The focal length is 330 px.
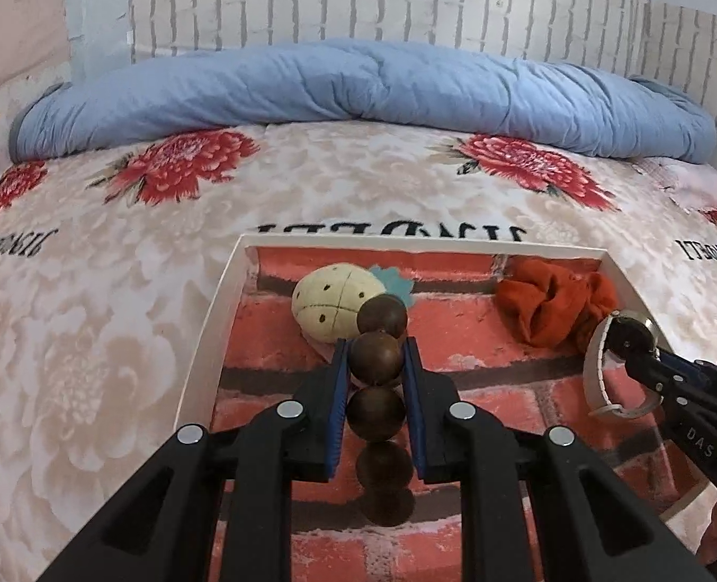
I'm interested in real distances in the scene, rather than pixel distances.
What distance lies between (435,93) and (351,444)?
22.14 inches

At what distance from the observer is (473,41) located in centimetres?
73.3

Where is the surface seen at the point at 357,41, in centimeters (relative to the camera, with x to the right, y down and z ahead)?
(-0.9, -54.5, 56.4)

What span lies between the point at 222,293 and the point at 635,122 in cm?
84.5

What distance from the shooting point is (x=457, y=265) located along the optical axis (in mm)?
253

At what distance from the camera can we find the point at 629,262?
264mm

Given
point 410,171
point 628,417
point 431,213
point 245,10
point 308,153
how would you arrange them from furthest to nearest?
point 245,10 > point 308,153 > point 410,171 > point 431,213 > point 628,417

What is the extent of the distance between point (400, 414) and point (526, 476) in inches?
1.88

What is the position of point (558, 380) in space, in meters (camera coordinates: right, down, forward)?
(0.135, 0.064, 0.188)

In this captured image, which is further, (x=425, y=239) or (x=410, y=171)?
(x=410, y=171)

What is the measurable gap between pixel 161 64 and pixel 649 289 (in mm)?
958

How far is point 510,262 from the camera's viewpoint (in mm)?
250

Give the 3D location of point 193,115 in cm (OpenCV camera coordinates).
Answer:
(-31.2, -31.7, 48.5)

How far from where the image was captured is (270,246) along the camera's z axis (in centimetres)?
23.8

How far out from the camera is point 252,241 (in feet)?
0.773

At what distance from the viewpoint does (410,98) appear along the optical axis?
499 mm

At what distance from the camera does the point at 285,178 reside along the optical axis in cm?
37.1

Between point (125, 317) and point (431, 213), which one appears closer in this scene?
point (125, 317)

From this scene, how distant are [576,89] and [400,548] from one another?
2.706ft

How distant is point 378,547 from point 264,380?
11.4 cm

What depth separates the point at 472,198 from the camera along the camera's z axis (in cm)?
34.7

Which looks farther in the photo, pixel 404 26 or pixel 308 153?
pixel 404 26

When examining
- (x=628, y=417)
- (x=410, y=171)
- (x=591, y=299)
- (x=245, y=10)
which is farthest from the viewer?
(x=245, y=10)
